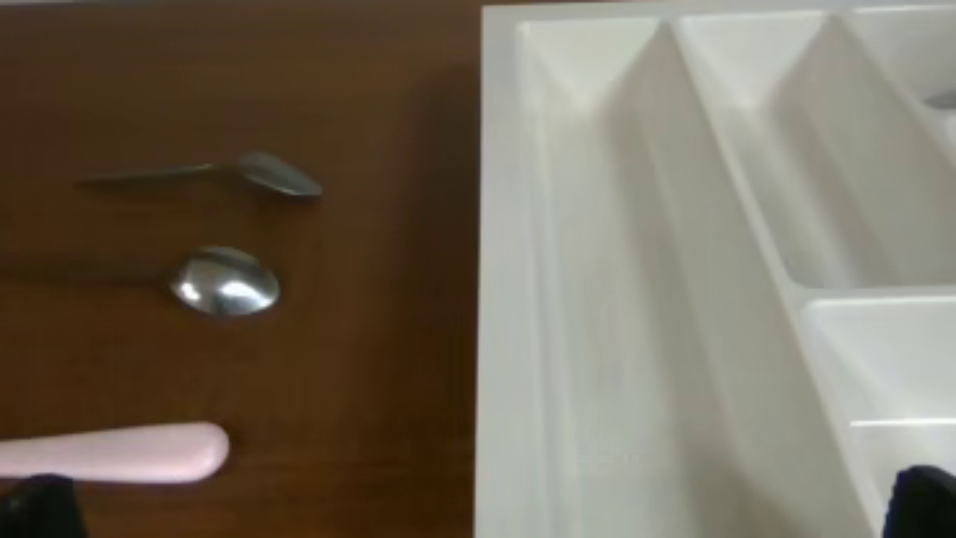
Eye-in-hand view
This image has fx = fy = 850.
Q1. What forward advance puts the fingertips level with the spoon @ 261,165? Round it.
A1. Approx. 12 inches.

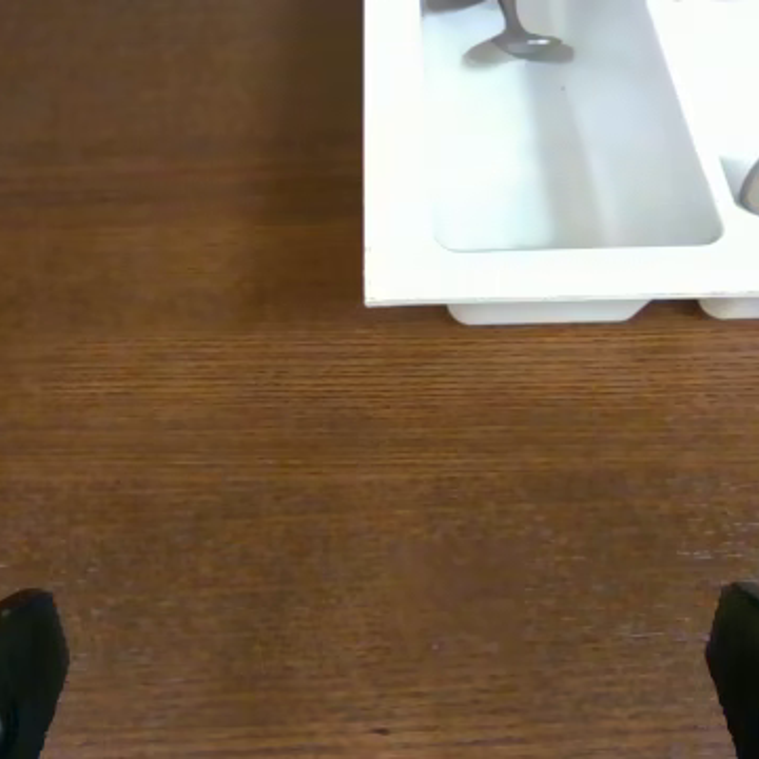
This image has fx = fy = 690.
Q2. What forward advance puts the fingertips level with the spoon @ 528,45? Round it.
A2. Approx. 9 inches.

